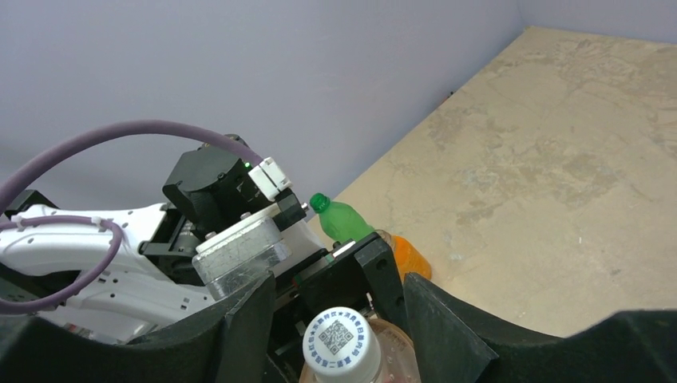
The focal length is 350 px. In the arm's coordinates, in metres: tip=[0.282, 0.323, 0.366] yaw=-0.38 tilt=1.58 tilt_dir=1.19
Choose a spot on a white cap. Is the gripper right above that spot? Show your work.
White cap: pixel (342, 349)
Spot straight below the gripper: below the image
Error right in the image ≈ -0.006 m
Error up in the image ≈ -0.024 m, after correcting for the viewing angle (in raw pixels, the point is above the landing spot)
Image right, in the arm's axes = (cos(yaw), sin(yaw)) = (cos(-0.38), sin(-0.38)) = (0.929, -0.371)
Image up, in the arm's axes = (-sin(yaw), cos(yaw)) = (0.371, 0.929)
Move = error right × image right + error up × image up = -0.006 × (0.929, -0.371) + (-0.024) × (0.371, 0.929) = (-0.014, -0.020) m
Goal = tip + move = (0.282, 0.323) + (-0.014, -0.020) = (0.268, 0.303) m
Distance to move = √((-0.014)² + (-0.020)²) = 0.024 m
Lined up (within 0.02 m)? 0.024 ≥ 0.02, so no
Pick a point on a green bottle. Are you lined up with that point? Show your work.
Green bottle: pixel (342, 221)
Spot straight below the gripper: below the image
Error right in the image ≈ -0.156 m
Error up in the image ≈ 0.302 m
Image right, in the arm's axes = (cos(yaw), sin(yaw)) = (cos(-0.38), sin(-0.38)) = (0.929, -0.371)
Image up, in the arm's axes = (-sin(yaw), cos(yaw)) = (0.371, 0.929)
Move = error right × image right + error up × image up = -0.156 × (0.929, -0.371) + 0.302 × (0.371, 0.929) = (-0.033, 0.338) m
Goal = tip + move = (0.282, 0.323) + (-0.033, 0.338) = (0.249, 0.661) m
Distance to move = √((-0.033)² + 0.338²) = 0.340 m
Lined up (within 0.02 m)? 0.340 ≥ 0.02, so no
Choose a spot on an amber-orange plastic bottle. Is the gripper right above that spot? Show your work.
Amber-orange plastic bottle: pixel (412, 263)
Spot straight below the gripper: below the image
Error right in the image ≈ -0.073 m
Error up in the image ≈ 0.214 m
Image right, in the arm's axes = (cos(yaw), sin(yaw)) = (cos(-0.38), sin(-0.38)) = (0.929, -0.371)
Image up, in the arm's axes = (-sin(yaw), cos(yaw)) = (0.371, 0.929)
Move = error right × image right + error up × image up = -0.073 × (0.929, -0.371) + 0.214 × (0.371, 0.929) = (0.012, 0.226) m
Goal = tip + move = (0.282, 0.323) + (0.012, 0.226) = (0.294, 0.549) m
Distance to move = √(0.012² + 0.226²) = 0.226 m
Lined up (within 0.02 m)? 0.226 ≥ 0.02, so no
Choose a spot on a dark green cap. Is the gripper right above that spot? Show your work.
Dark green cap: pixel (320, 201)
Spot straight below the gripper: below the image
Error right in the image ≈ -0.166 m
Error up in the image ≈ 0.316 m
Image right, in the arm's axes = (cos(yaw), sin(yaw)) = (cos(-0.38), sin(-0.38)) = (0.929, -0.371)
Image up, in the arm's axes = (-sin(yaw), cos(yaw)) = (0.371, 0.929)
Move = error right × image right + error up × image up = -0.166 × (0.929, -0.371) + 0.316 × (0.371, 0.929) = (-0.037, 0.355) m
Goal = tip + move = (0.282, 0.323) + (-0.037, 0.355) = (0.245, 0.678) m
Distance to move = √((-0.037)² + 0.355²) = 0.357 m
Lined up (within 0.02 m)? 0.357 ≥ 0.02, so no
